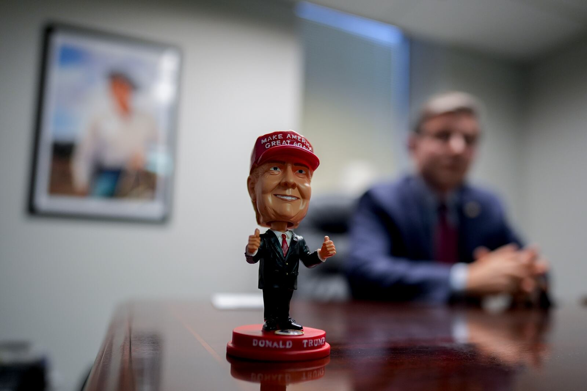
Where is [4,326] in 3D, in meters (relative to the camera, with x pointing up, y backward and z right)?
(-0.66, -2.17, -1.45)

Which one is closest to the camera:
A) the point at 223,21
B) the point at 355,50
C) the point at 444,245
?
the point at 444,245

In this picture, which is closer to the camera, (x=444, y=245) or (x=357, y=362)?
(x=357, y=362)

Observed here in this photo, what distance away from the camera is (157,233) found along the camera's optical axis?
100.0 inches

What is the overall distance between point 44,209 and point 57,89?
66cm

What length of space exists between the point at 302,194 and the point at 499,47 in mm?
3623

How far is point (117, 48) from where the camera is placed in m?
2.52

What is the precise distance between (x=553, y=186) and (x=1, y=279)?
12.4 ft

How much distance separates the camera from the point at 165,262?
2541 mm

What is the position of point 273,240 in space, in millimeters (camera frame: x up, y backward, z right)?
(-51, -482, -23)

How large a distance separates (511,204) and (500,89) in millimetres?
1013

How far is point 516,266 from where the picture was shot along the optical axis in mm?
1335

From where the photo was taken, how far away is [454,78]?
3.63 meters

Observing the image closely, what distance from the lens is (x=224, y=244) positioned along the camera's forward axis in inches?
105

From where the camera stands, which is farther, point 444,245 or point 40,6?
point 40,6

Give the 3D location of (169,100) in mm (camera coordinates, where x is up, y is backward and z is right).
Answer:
(573, -2621, -752)

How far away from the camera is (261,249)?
1.57 ft

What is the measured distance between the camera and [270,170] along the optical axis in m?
0.48

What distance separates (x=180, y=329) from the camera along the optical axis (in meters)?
0.60

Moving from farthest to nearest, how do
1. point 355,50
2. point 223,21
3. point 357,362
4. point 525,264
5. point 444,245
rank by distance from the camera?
point 355,50
point 223,21
point 444,245
point 525,264
point 357,362

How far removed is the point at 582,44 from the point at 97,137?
301cm

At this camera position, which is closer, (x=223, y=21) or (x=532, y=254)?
(x=532, y=254)

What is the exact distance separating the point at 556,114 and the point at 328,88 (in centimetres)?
181
